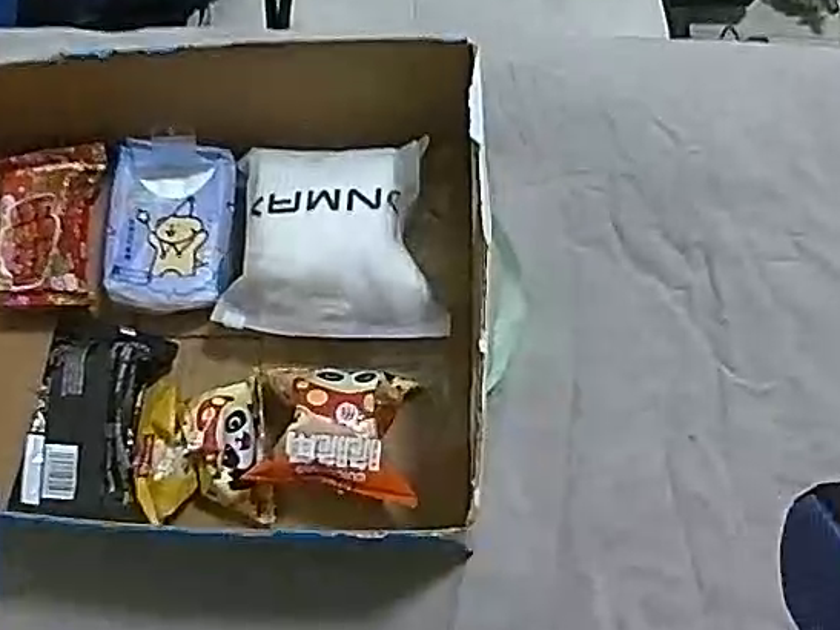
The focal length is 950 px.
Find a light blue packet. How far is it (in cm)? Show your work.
Pixel: (172, 226)
Opposite edges: (161, 311), (181, 137)
Size in pixels = sqrt((181 - 161)^2 + (311 - 137)^2) = 175 px
Actual size ≈ 10.4 cm
Depth = focal length * actual size / size in pixels = 950 * 10.4 / 175 = 56.5 cm
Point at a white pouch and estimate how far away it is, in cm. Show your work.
Pixel: (338, 231)
Opposite edges: (322, 151), (331, 336)
Size in pixels = sqrt((331 - 322)^2 + (336 - 151)^2) = 185 px
Actual size ≈ 10.1 cm
Depth = focal length * actual size / size in pixels = 950 * 10.1 / 185 = 51.9 cm
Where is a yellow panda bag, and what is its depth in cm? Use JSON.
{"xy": [209, 438], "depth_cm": 46.8}
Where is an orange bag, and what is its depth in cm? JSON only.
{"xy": [338, 431], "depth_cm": 45.2}
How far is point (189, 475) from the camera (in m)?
0.470
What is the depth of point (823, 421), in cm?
48.2
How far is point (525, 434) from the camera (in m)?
0.497
